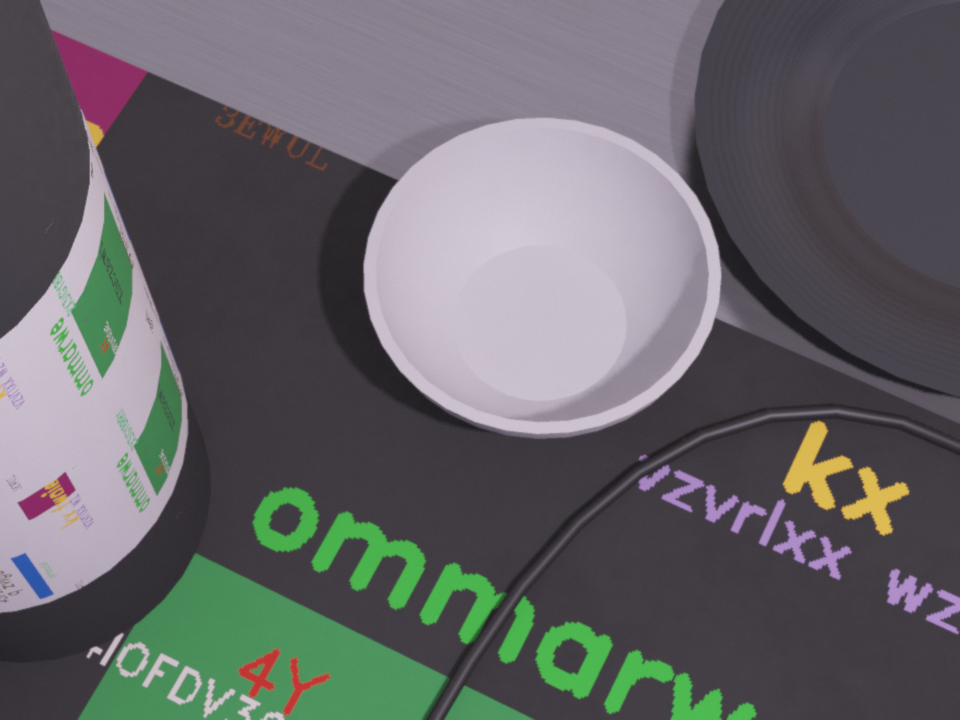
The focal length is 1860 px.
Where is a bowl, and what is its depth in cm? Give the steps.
Location: (542, 277)
Edges: (424, 157), (661, 394)
Apparent size = √((661 − 424)² + (394 − 157)²) = 335 px
Physical size ≈ 8.8 cm
Distance = focal length × physical size / apparent size = 1860 × 8.8 / 335 = 48.9 cm
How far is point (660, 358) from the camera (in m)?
0.47
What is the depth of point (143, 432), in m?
0.40
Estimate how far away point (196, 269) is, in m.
0.50
